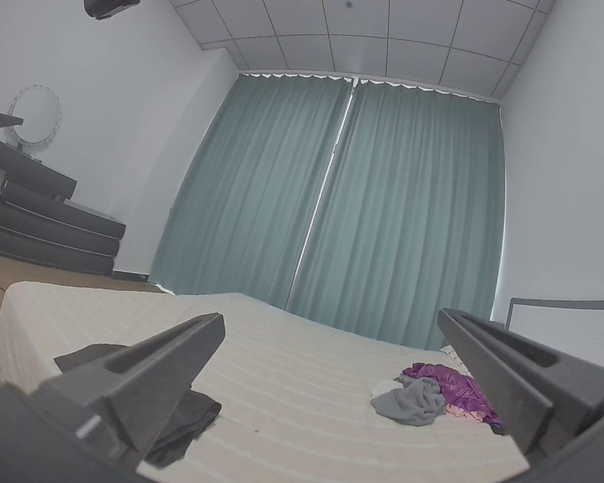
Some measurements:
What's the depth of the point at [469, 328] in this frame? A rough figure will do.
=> Around 7 cm
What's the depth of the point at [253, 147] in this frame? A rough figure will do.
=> Around 239 cm
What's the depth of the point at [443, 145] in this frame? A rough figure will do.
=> Around 184 cm
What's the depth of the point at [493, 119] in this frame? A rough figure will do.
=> Around 172 cm
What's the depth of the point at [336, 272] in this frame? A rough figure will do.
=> Around 194 cm
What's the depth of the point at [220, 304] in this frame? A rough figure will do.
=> Around 132 cm
